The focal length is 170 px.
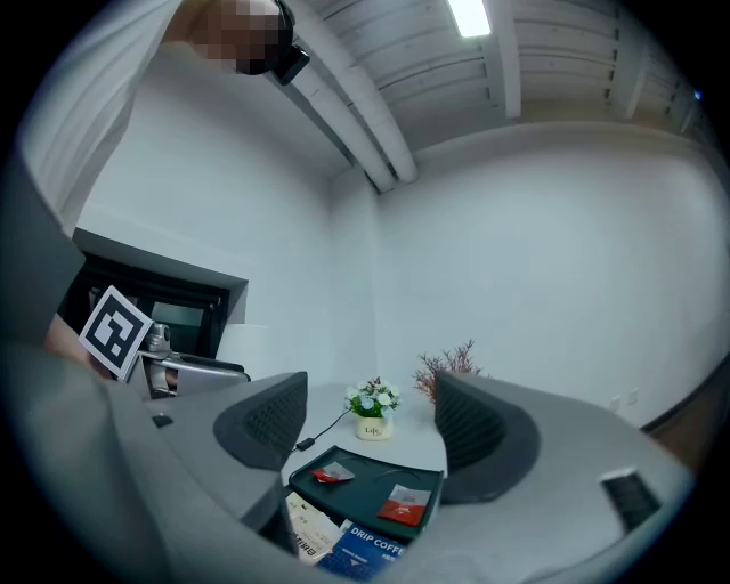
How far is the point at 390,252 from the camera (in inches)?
50.97

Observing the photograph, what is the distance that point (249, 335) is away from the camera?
33.2 centimetres

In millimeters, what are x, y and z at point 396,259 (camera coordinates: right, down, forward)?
(220, -224, 1264)

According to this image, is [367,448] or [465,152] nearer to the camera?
[367,448]

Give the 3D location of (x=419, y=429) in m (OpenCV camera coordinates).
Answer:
(0.173, 0.464, 0.462)

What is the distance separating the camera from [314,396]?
2.688ft

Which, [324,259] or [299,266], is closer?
[299,266]

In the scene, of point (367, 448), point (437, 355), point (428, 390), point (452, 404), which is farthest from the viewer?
point (437, 355)

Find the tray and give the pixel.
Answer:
(363, 485)

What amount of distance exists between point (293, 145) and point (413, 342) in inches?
71.44

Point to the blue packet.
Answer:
(368, 545)

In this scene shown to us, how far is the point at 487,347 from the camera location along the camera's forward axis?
866 mm

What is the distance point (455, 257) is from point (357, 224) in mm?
749

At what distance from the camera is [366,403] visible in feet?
1.47

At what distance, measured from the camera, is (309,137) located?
1.08 m

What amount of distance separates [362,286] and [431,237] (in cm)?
60.8

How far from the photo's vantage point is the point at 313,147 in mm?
1182

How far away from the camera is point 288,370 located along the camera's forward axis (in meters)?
0.82

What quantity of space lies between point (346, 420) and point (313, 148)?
1.85m
